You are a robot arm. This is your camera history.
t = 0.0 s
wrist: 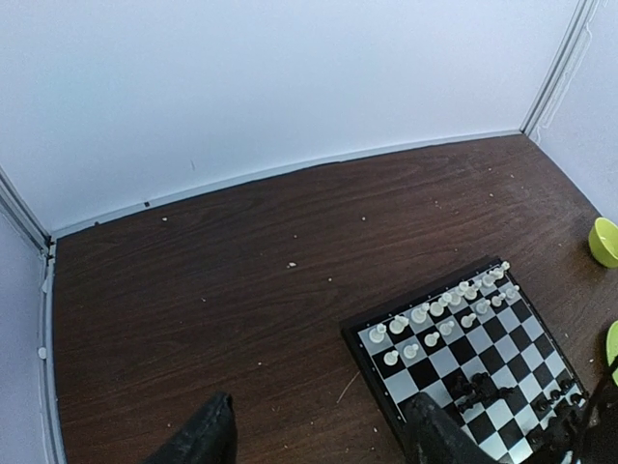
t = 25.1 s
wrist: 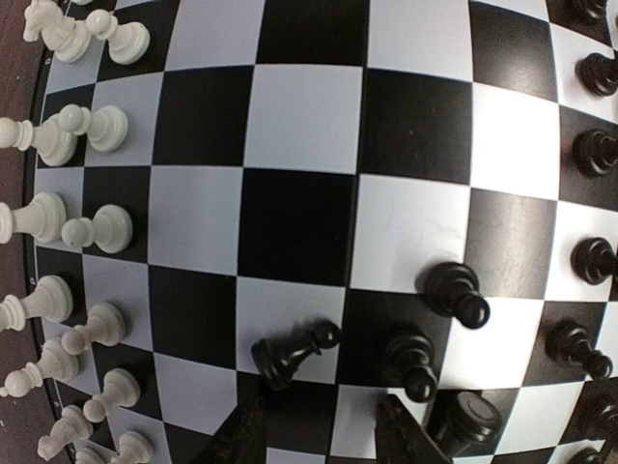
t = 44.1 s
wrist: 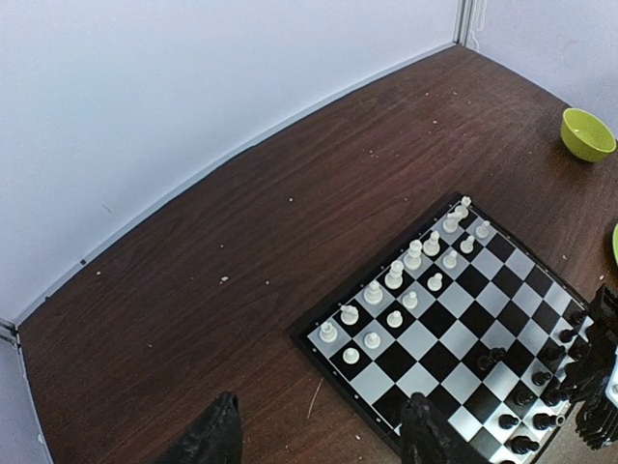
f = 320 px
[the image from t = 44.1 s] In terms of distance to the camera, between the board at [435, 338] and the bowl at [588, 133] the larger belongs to the bowl.
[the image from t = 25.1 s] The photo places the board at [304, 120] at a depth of 87 millimetres.
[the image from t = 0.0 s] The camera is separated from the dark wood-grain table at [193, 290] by 403 millimetres.
